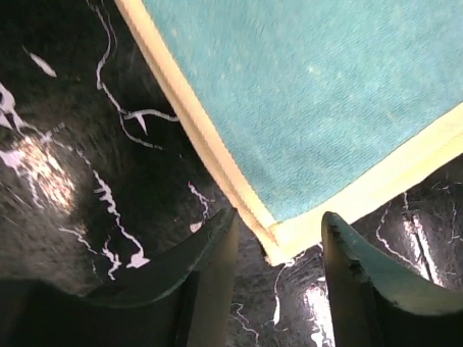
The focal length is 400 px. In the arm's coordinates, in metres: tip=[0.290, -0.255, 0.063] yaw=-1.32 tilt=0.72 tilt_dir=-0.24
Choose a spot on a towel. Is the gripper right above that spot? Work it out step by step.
Towel: pixel (329, 60)
Spot straight below the gripper: (244, 191)
Offset right in the image ≈ 0.044 m
Offset up in the image ≈ 0.061 m
Image right, in the arm's axes = (cos(yaw), sin(yaw)) = (cos(-1.32), sin(-1.32)) = (0.248, -0.969)
Image up, in the arm's axes = (-sin(yaw), cos(yaw)) = (0.969, 0.248)
Move = offset right × image right + offset up × image up = 0.044 × (0.248, -0.969) + 0.061 × (0.969, 0.248) = (0.070, -0.028) m
Target = tip + move = (0.290, -0.255) + (0.070, -0.028) = (0.360, -0.283) m
Length of the move = √(0.070² + (-0.028)²) = 0.075 m
Lined up (within 0.02 m)? 0.075 ≥ 0.02, so no
